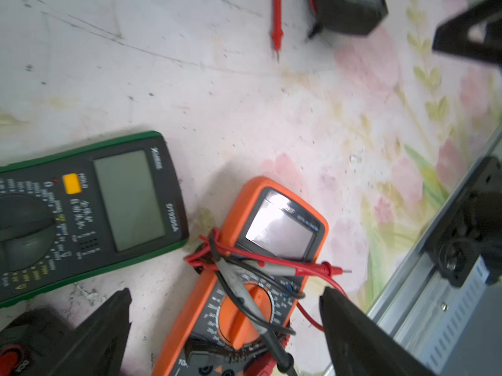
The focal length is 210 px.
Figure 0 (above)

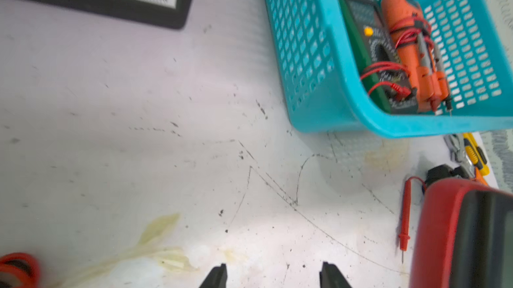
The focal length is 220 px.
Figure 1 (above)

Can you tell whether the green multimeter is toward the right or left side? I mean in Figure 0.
Left
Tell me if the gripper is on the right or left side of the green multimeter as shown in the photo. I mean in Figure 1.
Left
